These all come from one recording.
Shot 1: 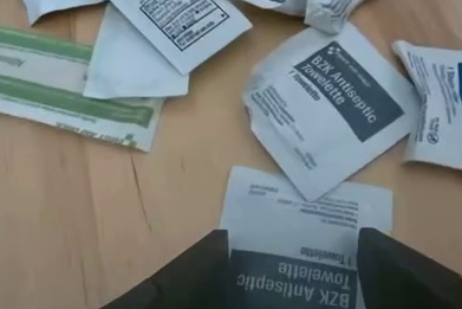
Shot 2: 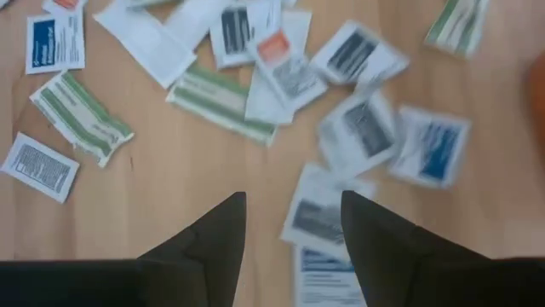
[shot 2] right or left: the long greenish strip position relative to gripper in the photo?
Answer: left
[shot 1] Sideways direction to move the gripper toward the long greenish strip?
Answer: left
